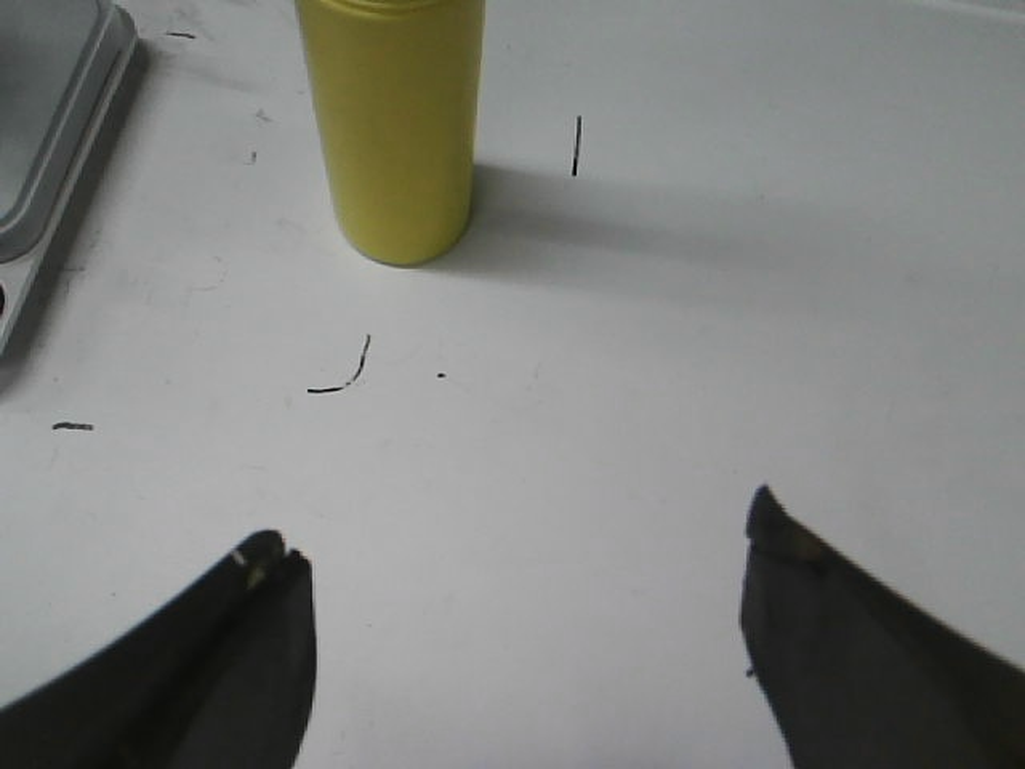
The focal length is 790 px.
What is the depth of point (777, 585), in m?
0.102
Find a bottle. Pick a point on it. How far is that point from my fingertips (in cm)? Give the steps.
Where the fingertips would meet: at (527, 582), depth ≈ 11.7 cm
Bottle: at (393, 64), depth ≈ 25.4 cm
Forward = object depth - fingertip depth = 25.4 - 11.7 = 13.7 cm
Right of the fingertips ≈ -4.0 cm
Down from the fingertips ≈ -12.8 cm
Straight-line distance = sqrt(forward^2 + right^2 + down^2) = sqrt(13.7^2 + (-4.0)^2 + (-12.8)^2) = 19.2 cm
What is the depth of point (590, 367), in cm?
35.2
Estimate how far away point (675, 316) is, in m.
0.366
